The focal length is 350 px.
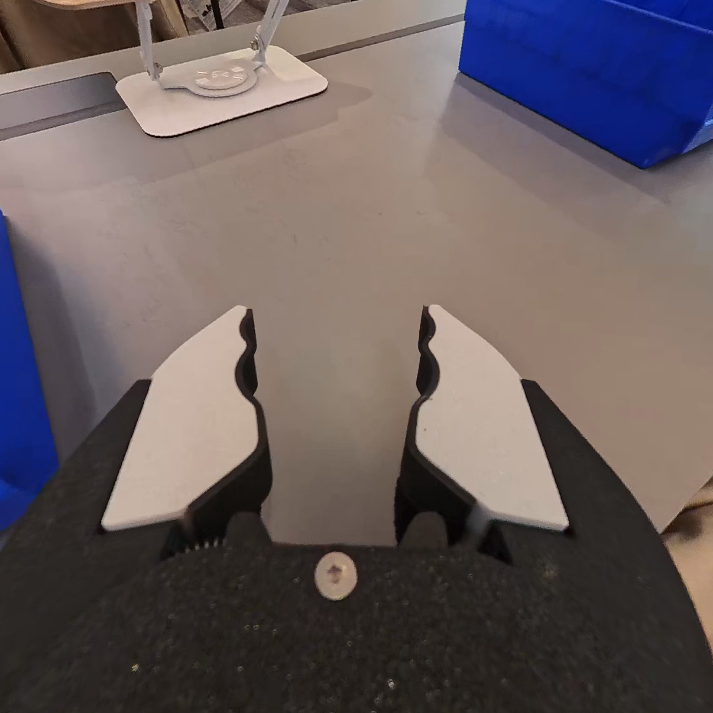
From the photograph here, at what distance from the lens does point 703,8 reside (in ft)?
1.21

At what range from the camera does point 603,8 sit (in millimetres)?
284

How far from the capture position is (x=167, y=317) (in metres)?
0.23

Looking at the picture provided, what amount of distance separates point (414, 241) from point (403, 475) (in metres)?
0.23

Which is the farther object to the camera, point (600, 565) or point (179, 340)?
point (179, 340)

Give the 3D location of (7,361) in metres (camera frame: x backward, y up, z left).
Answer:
(-0.175, -0.002, 0.183)

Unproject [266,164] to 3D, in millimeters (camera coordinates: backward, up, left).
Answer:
(-324, 189, 89)

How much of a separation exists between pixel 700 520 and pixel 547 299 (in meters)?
0.19

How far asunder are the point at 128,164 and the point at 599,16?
445 mm

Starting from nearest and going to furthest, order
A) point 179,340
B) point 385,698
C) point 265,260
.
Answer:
point 385,698
point 179,340
point 265,260

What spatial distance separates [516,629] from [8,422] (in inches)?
8.04

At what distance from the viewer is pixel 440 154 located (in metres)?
0.34

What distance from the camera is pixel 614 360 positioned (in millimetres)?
229

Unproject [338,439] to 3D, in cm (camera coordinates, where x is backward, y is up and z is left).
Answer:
(-19.8, -4.5, 1.1)

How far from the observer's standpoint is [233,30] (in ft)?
1.61

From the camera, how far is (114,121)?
35.6 cm

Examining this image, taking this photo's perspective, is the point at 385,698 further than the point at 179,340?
No

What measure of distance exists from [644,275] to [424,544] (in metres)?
0.30

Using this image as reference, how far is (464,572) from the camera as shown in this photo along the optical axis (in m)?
0.05

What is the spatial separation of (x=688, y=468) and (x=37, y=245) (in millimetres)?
459

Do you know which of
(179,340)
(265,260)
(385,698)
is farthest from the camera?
(265,260)

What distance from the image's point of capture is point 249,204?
294 millimetres
